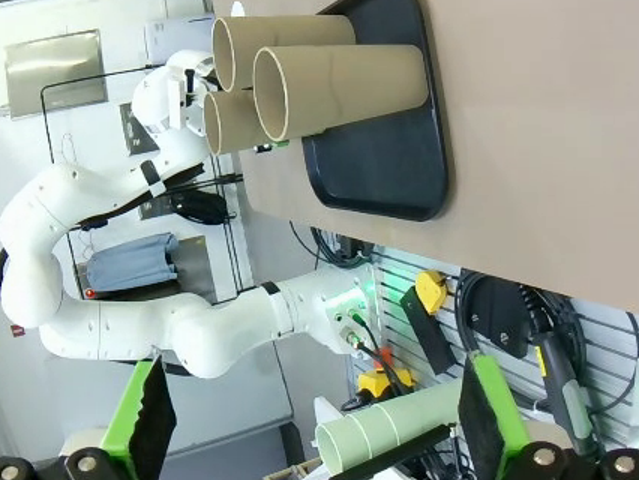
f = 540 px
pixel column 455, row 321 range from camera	81 centimeters
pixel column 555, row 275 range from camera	43 centimeters
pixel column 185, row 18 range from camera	411 centimeters
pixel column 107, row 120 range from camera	402 centimeters
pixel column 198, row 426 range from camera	453 centimeters
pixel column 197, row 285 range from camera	447 centimeters
